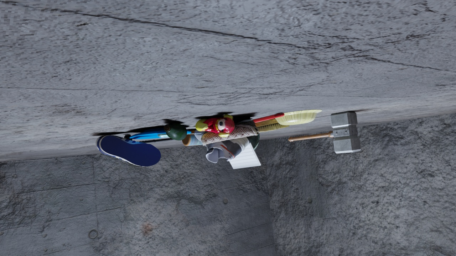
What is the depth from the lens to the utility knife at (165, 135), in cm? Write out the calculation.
Edge pixels: (157, 135), (202, 134)
True span across the view ≈ 15.5 cm
Span in pixels = sqrt((202 - 157)^2 + (135 - 134)^2) = 45 px
Focal length ≈ 330 px
Distance = focal length * true span / span in pixels = 330 * 15.5 / 45 = 113.7 cm
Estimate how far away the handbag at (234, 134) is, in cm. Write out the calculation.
Edge pixels: (200, 139), (255, 128)
True span across the view ≈ 18.3 cm
Span in pixels = sqrt((255 - 200)^2 + (139 - 128)^2) = 56 px
Distance = focal length * true span / span in pixels = 330 * 18.3 / 56 = 107.8 cm
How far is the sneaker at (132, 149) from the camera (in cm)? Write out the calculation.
Edge pixels: (96, 143), (160, 158)
True span across the view ≈ 24.7 cm
Span in pixels = sqrt((160 - 96)^2 + (158 - 143)^2) = 66 px
Distance = focal length * true span / span in pixels = 330 * 24.7 / 66 = 123.5 cm
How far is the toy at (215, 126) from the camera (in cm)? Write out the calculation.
Edge pixels: (196, 129), (234, 122)
True span across the view ≈ 11.6 cm
Span in pixels = sqrt((234 - 196)^2 + (129 - 122)^2) = 39 px
Distance = focal length * true span / span in pixels = 330 * 11.6 / 39 = 98.2 cm
